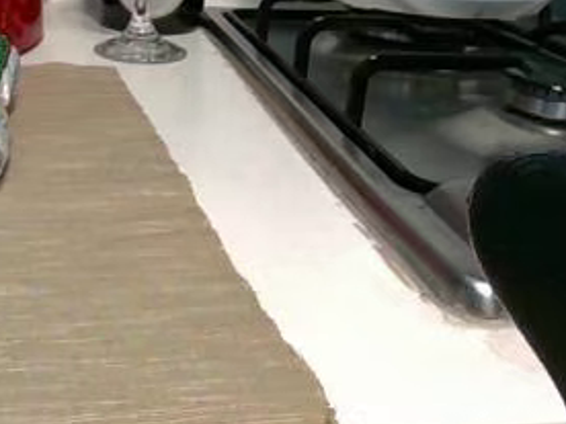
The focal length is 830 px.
point 331,152 camera depth = 0.390 meters.
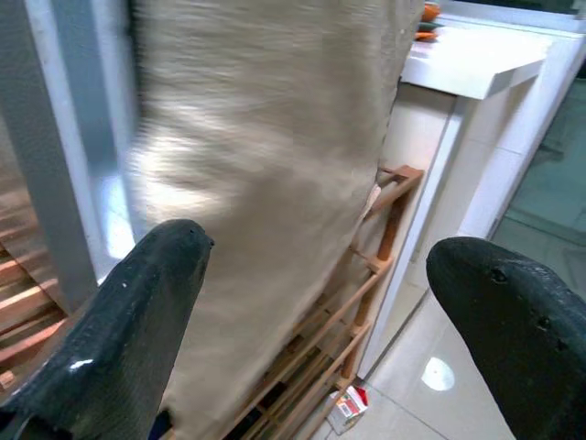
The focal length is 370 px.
point 26,288 camera depth = 0.284 meters.
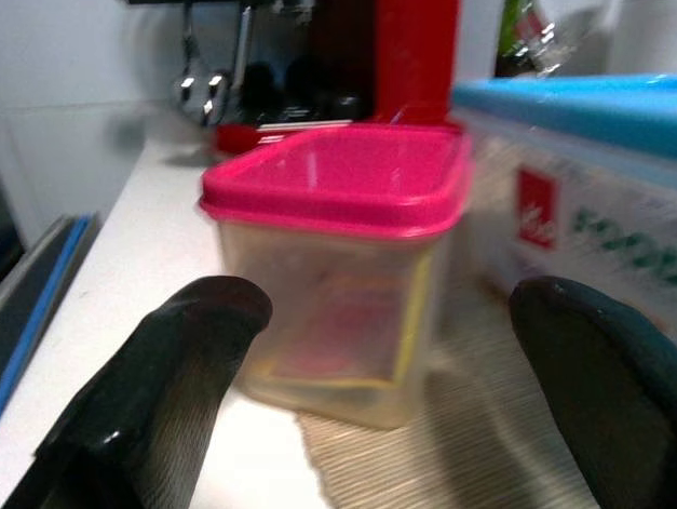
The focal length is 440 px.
point 15,106 camera depth = 0.455 meters.
